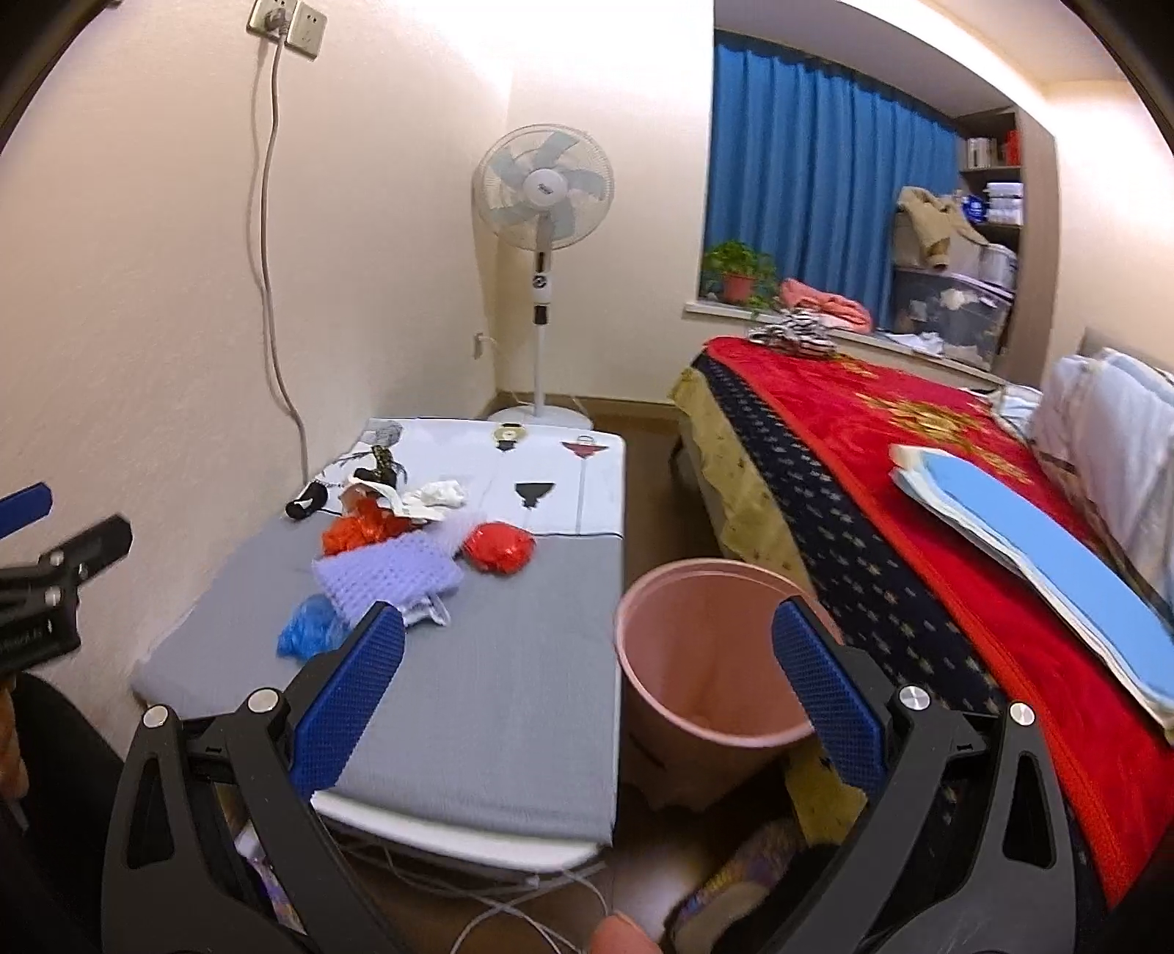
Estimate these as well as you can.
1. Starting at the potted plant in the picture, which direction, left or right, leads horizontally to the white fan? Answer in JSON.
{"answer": "left"}
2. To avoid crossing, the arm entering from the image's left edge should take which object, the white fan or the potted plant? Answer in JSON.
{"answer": "the white fan"}
